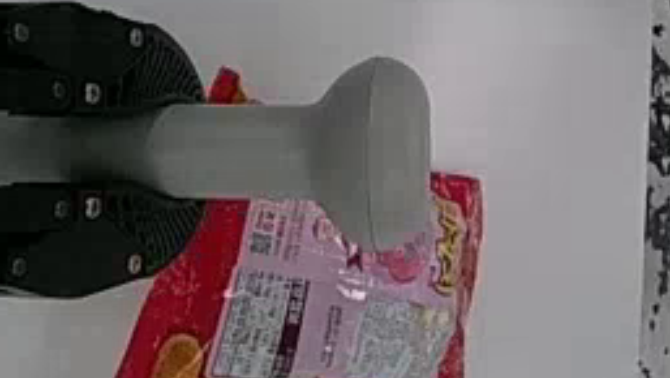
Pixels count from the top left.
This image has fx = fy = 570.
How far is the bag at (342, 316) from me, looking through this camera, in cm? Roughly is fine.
The depth is 32 centimetres.

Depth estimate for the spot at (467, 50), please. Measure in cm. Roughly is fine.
Depth: 47 centimetres.

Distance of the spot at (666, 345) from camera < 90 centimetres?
No.

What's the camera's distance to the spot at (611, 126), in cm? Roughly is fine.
Somewhere near 55 centimetres.

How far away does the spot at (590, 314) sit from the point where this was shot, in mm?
512 millimetres or so.

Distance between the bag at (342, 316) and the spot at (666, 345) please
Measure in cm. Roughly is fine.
Around 180 centimetres, point to point.

